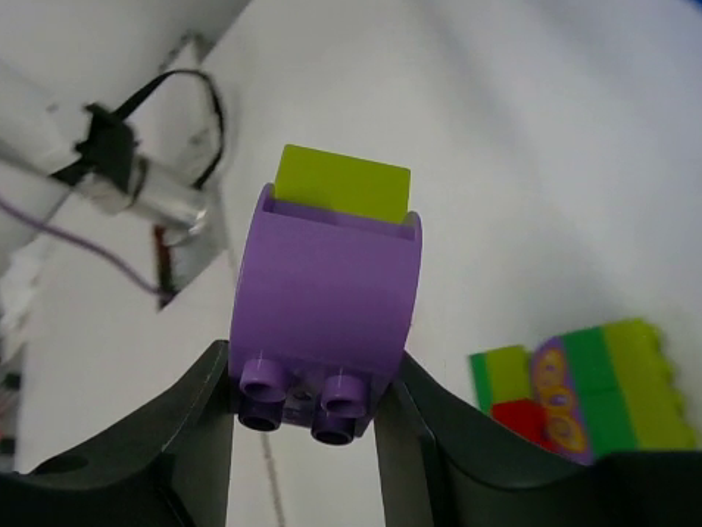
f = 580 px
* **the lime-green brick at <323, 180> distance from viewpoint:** 13.4 centimetres
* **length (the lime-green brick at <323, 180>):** 3.1 centimetres
